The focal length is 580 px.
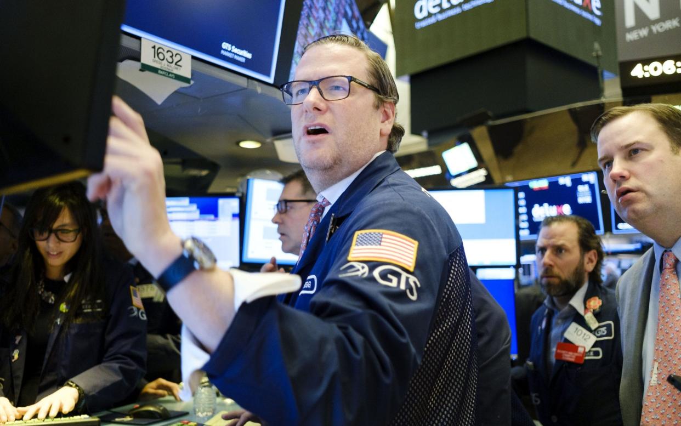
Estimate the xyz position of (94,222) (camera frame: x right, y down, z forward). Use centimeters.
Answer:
(-102, 4, 241)

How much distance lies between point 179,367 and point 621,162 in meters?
2.24

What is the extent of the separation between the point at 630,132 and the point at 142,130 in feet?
5.49

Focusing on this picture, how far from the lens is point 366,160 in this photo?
1.45 metres

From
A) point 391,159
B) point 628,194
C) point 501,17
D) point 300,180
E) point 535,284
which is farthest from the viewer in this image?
point 501,17

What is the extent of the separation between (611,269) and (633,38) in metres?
2.13

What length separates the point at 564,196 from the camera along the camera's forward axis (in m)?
4.68

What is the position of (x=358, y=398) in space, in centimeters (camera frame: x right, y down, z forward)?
(2, 25, 78)

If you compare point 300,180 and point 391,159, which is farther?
point 300,180

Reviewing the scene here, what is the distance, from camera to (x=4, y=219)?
329 centimetres

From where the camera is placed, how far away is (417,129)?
6590mm

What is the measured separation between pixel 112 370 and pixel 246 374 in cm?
165

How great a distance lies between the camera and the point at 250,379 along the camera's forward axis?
754 millimetres

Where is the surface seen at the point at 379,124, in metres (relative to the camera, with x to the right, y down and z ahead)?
(0.10, -0.23, 1.54)

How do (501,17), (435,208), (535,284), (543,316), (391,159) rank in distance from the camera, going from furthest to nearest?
1. (501,17)
2. (535,284)
3. (543,316)
4. (391,159)
5. (435,208)

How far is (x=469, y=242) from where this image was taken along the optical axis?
2.76 m

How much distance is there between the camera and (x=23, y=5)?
0.73 metres

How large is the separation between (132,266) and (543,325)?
2331 mm

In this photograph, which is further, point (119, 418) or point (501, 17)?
point (501, 17)

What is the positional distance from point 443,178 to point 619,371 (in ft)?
10.6

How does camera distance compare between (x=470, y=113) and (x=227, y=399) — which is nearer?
(x=227, y=399)

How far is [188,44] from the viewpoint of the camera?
2021mm

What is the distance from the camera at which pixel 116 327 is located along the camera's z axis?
91.4 inches
